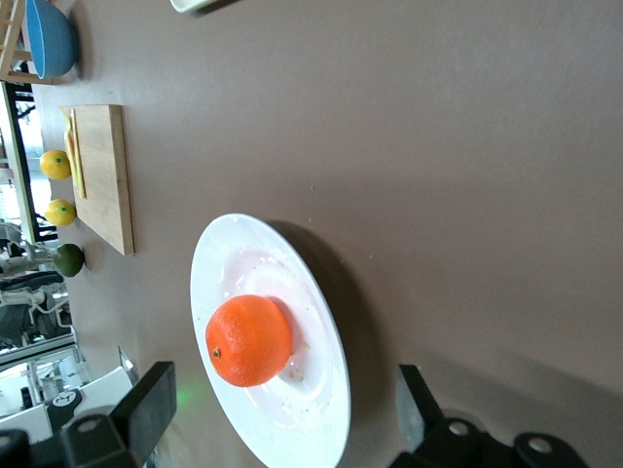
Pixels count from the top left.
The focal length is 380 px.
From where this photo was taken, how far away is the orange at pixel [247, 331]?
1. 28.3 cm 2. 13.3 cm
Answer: 1. 28.3 cm
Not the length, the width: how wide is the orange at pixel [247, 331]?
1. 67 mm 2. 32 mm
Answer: 1. 67 mm
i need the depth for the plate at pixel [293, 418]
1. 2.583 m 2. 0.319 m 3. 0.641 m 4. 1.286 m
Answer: 2. 0.319 m
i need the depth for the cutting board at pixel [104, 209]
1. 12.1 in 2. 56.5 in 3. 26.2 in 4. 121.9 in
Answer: 3. 26.2 in
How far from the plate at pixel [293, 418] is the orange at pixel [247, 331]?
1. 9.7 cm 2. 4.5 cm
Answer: 1. 9.7 cm
